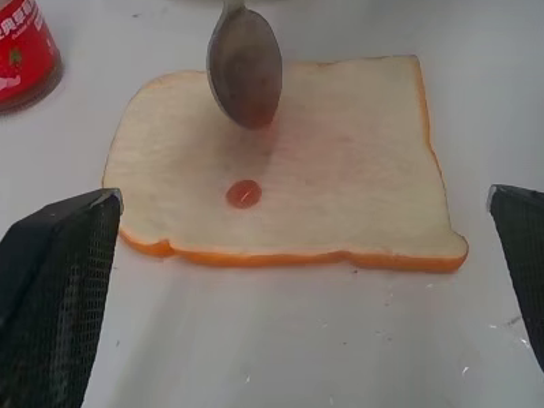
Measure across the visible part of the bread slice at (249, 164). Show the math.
Physical span ≈ 13.2 cm
Edge pixels: (105, 164), (438, 164)
Span in the image = 438 - 105 = 333 px
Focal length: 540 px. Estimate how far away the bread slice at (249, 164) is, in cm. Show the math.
Depth = focal length × physical span / span in the image = 540 × 13.2 / 333 = 21.4 cm
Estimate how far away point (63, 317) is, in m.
0.07
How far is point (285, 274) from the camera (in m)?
0.19
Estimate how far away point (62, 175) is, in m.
0.24
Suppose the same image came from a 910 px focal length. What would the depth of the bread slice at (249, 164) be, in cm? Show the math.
Depth = focal length × physical span / span in the image = 910 × 13.2 / 333 = 36.1 cm
